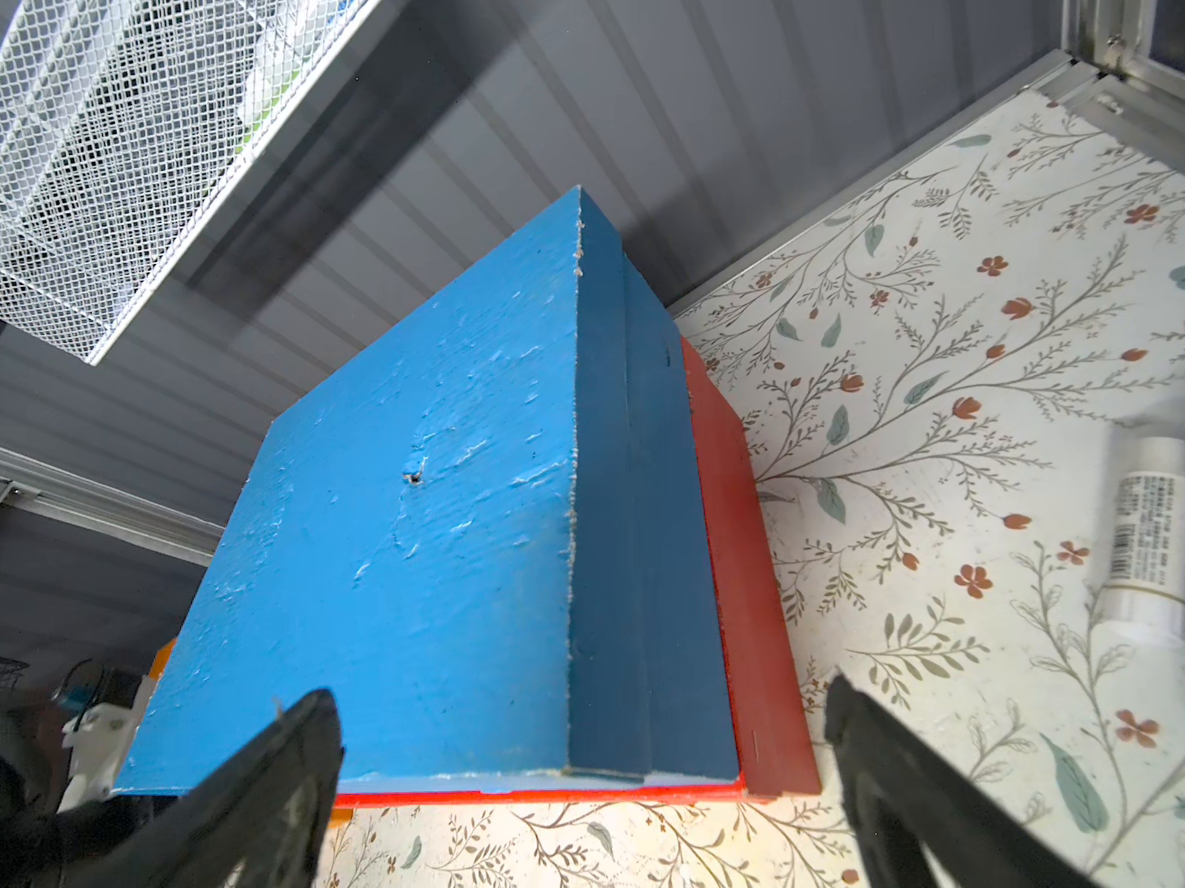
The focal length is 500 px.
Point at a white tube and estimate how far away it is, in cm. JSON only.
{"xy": [1145, 593], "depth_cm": 22.5}
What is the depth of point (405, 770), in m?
0.15
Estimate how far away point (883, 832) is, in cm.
8.2
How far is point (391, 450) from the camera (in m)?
0.26
